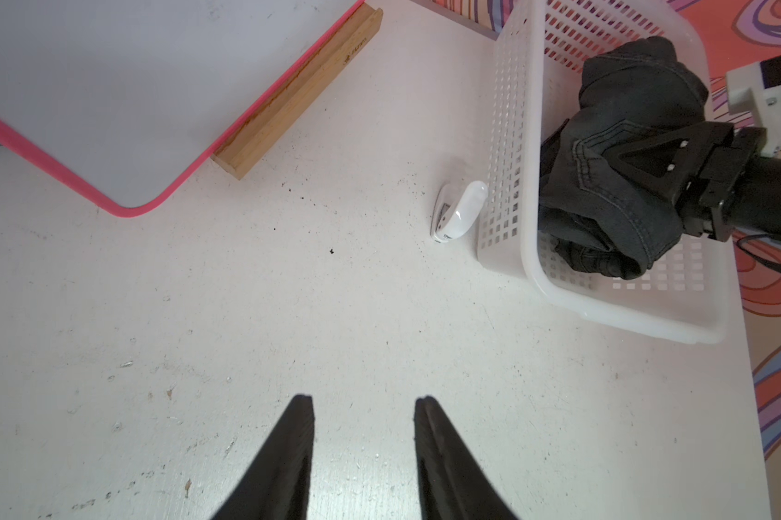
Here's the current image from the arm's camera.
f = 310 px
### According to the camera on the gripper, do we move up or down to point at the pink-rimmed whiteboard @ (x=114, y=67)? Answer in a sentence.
To be aimed dead at the pink-rimmed whiteboard, I should move in my camera view up.

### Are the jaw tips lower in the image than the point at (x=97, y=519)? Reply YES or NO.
NO.

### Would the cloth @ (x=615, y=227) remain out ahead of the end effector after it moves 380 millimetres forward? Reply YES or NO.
NO

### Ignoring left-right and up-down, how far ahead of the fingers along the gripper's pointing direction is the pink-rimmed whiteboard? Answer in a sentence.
In the gripper's forward direction, the gap from the tips to the pink-rimmed whiteboard measures 81 millimetres.

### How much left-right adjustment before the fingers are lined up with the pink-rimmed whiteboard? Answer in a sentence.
The TCP must translate sideways to align with the pink-rimmed whiteboard, by 102 millimetres to the left.

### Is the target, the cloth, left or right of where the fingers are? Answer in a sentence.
Relative to the end effector, the cloth falls on the right.

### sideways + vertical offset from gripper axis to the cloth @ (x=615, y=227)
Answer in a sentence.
The alignment correction needed for the cloth @ (x=615, y=227) in the gripper's own frame is 230 millimetres to the right and 29 millimetres down.

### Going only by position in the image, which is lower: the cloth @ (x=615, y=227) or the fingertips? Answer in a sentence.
In the image, the fingertips appear lower than the cloth @ (x=615, y=227).

